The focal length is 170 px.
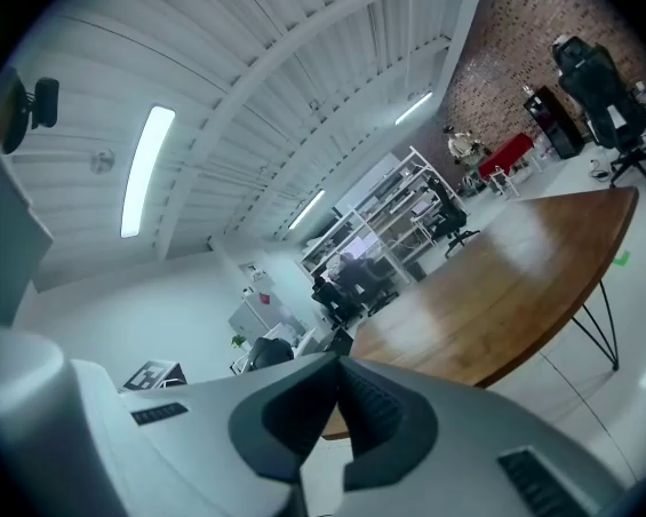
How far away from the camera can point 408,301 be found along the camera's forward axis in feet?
2.005

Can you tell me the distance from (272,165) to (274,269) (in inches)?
69.25

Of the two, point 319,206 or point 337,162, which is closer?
point 337,162

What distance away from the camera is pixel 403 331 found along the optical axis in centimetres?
47.0

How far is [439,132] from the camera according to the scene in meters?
3.377

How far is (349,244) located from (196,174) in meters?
2.687

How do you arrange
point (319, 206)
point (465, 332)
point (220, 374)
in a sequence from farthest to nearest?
point (319, 206) > point (220, 374) > point (465, 332)

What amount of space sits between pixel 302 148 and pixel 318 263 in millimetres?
2281

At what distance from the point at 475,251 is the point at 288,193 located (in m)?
3.246

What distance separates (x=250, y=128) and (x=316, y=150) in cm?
116.3

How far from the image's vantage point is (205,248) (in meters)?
2.550

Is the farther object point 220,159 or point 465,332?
point 220,159

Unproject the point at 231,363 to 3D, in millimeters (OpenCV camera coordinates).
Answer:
(-1057, 1165, 1648)

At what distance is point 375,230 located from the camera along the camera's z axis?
11.052 ft

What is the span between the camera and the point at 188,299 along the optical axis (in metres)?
1.792

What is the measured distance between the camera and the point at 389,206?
3.316m

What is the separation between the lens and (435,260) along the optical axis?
7.846 ft

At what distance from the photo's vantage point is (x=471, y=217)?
2.415 metres

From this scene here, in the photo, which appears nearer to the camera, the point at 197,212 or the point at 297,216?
the point at 197,212

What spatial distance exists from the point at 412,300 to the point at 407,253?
3.049 m

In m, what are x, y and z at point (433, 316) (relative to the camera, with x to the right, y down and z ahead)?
(0.308, 0.160, 0.408)

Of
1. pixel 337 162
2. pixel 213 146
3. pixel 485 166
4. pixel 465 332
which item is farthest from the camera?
pixel 337 162

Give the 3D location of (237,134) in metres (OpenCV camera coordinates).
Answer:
(-0.913, -1.302, 1.518)
